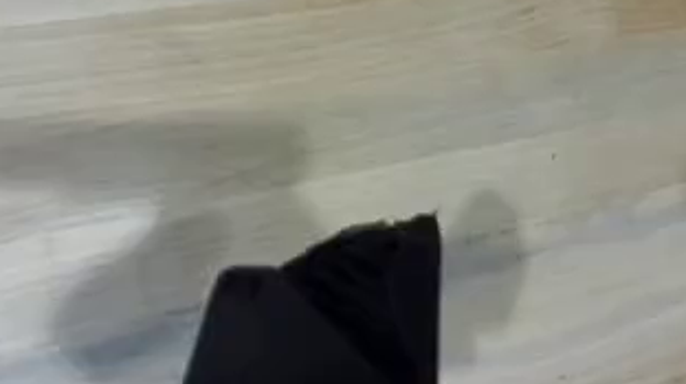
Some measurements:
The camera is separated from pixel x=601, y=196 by 440 mm.
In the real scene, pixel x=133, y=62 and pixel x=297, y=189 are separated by 95 mm, point to point.
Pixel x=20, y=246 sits 368 mm from the camera.
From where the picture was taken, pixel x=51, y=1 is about 370 mm away.
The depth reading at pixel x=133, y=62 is 379 mm.
